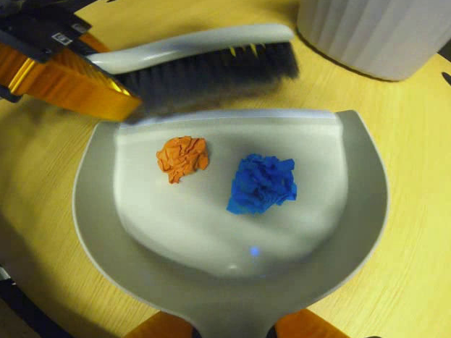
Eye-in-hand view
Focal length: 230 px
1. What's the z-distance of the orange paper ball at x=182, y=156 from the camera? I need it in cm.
17.5 cm
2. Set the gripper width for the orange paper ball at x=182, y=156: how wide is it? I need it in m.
0.043 m
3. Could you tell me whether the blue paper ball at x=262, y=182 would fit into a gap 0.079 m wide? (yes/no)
yes
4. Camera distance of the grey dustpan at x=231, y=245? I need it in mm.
163 mm
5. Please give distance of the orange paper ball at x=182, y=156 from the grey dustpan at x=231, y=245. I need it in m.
0.085 m
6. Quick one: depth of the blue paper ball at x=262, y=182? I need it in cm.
16.3 cm
